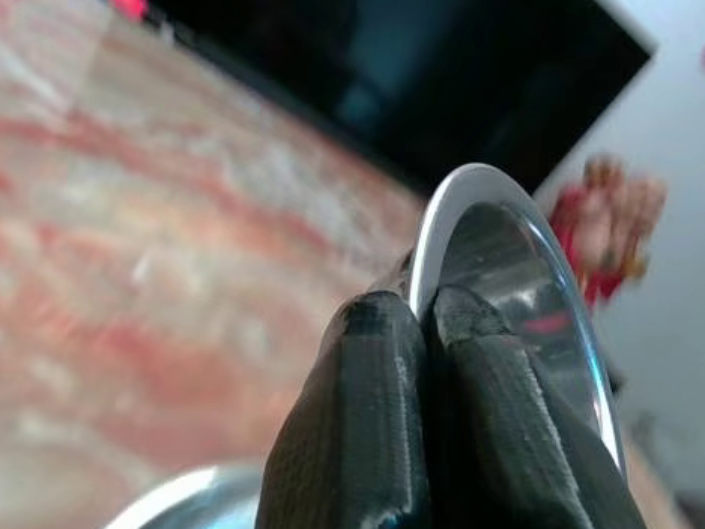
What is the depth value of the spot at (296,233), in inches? 21 inches
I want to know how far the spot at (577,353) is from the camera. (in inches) 7 inches
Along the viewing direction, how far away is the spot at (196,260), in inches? 15 inches
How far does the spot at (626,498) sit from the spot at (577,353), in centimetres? 13 centimetres
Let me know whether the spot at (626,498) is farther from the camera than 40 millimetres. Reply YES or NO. YES
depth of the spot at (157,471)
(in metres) 0.23 metres
